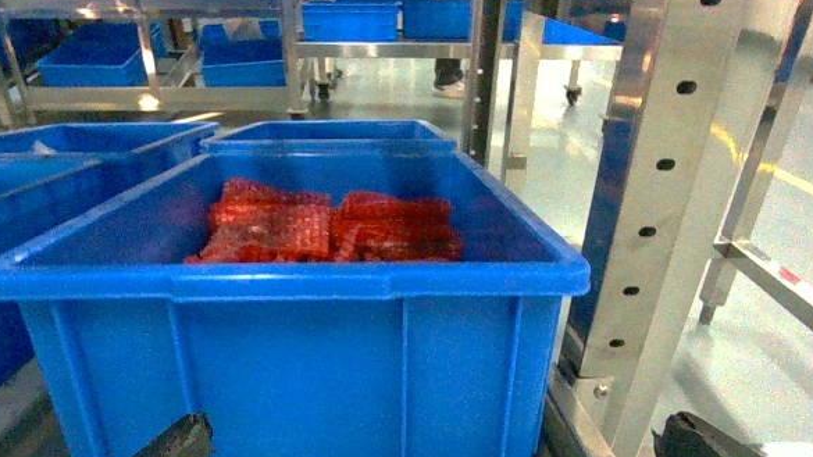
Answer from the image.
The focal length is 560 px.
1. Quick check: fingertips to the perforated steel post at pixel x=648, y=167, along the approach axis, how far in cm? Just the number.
30
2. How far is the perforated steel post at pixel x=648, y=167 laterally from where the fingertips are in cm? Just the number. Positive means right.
17
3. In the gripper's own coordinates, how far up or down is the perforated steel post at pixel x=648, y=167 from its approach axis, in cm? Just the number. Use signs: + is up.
-4
